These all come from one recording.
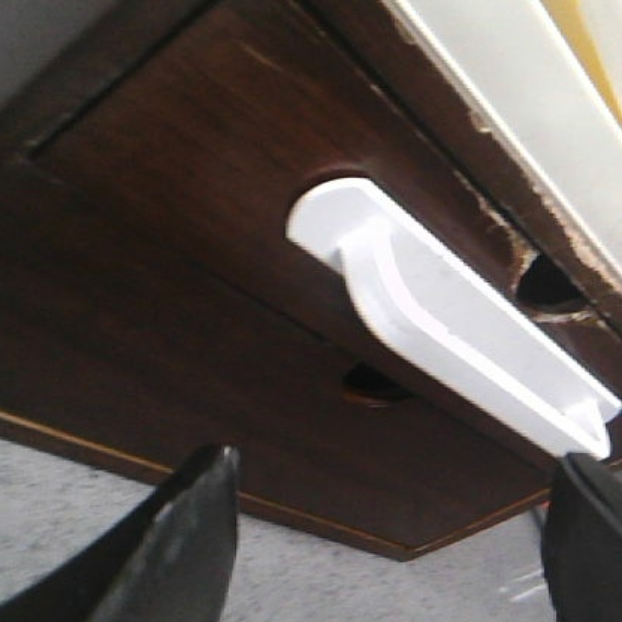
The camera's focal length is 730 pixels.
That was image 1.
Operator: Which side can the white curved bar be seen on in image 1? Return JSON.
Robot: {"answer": "right"}
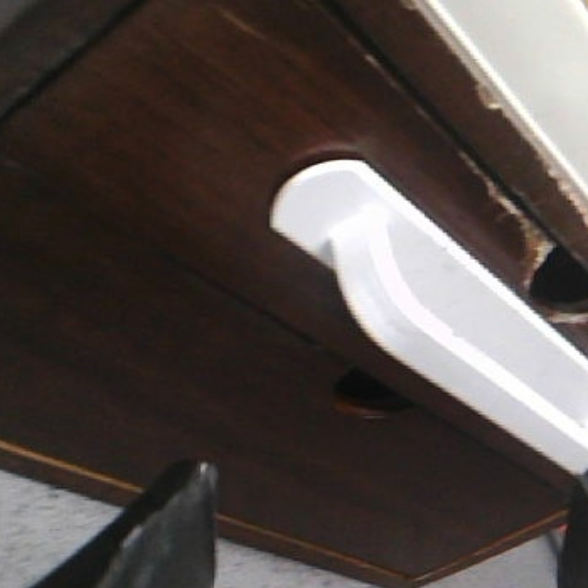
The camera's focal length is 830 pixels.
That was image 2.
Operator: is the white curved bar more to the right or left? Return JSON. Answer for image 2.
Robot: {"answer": "right"}
